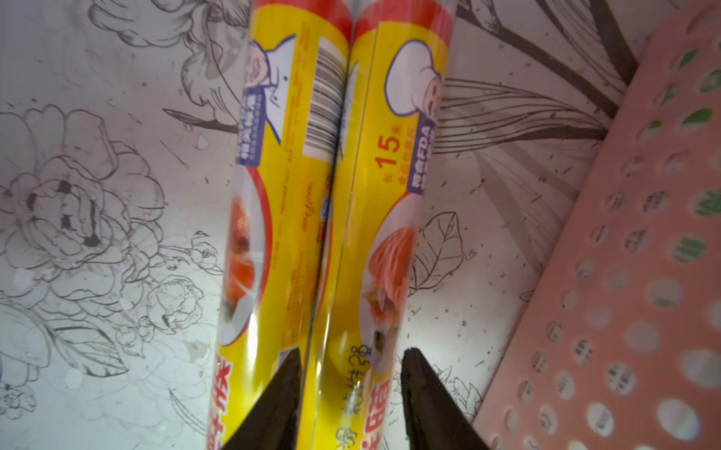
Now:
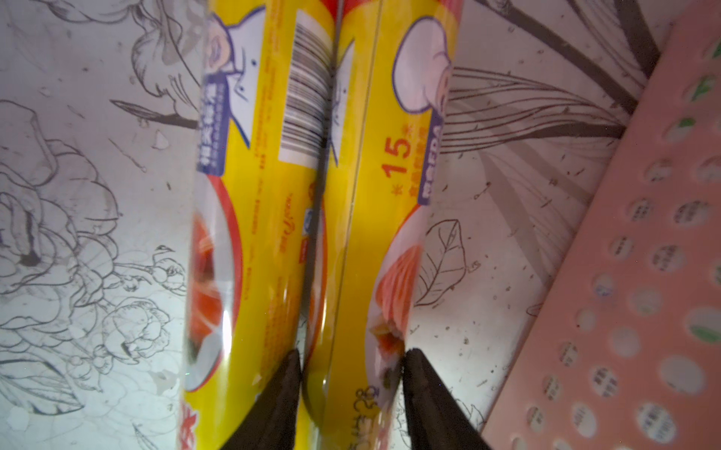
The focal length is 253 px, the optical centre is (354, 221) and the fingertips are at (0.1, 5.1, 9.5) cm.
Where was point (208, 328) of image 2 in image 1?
[242, 291]
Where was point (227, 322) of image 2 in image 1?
[258, 287]
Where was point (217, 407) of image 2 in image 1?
[247, 360]
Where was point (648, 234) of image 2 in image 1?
[622, 222]
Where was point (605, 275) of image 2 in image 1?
[587, 259]
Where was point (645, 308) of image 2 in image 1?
[617, 285]
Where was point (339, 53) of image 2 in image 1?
[349, 70]
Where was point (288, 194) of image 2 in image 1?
[309, 182]
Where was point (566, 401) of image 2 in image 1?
[552, 371]
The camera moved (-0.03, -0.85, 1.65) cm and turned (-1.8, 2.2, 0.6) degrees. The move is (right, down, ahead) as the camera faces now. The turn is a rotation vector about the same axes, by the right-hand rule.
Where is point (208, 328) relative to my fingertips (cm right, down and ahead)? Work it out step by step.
Same point in image 1: (242, 291)
Lens distortion: small
Without the rotation = (242, 291) rotated by (1.8, -2.2, -0.6) degrees = (232, 285)
Shift in y = 285 - 328 = -43 px
Pixels from centre = 285 - 221 = 64 px
Depth = (focal length * move down - pixels from centre * move ahead) / shift = (253 * (-0.85) - 64 * 1.65) / (-43) = (-215.05 - 105.6) / (-43) = -320.65 / (-43) = 7.5 cm
Right of the camera: about -4.3 cm
Down from the camera: about 3.0 cm
From the fingertips = (right, down, depth) - fingertips = (-4.3, 3.0, 7.5) - (0.1, 5.1, 9.5) = (-4.4, -2.1, -2.0) cm
Would closing now pinch that exact spot? no
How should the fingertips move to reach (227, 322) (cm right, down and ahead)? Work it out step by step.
Same point in image 1: (258, 287)
Lens distortion: small
Without the rotation = (258, 287) rotated by (1.8, -2.2, -0.6) degrees = (248, 281)
Shift in y = 281 - 322 = -41 px
Pixels from centre = 281 - 221 = 60 px
Depth = (focal length * move down - pixels from centre * move ahead) / shift = (253 * (-0.85) - 60 * 1.65) / (-41) = (-215.05 - 99) / (-41) = -314.05 / (-41) = 7.7 cm
Right of the camera: about -3.8 cm
Down from the camera: about 2.9 cm
From the fingertips = (right, down, depth) - fingertips = (-3.8, 2.9, 7.7) - (0.1, 5.1, 9.5) = (-3.9, -2.2, -1.8) cm
Would closing now pinch that exact spot? no
